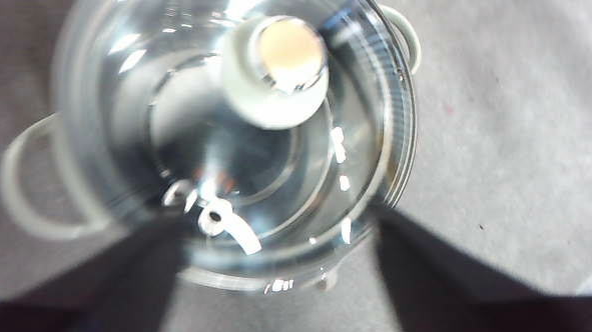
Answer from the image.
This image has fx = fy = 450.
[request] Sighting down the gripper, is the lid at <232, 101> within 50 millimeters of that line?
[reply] Yes.
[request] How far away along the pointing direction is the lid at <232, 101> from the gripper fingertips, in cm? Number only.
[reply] 14.4
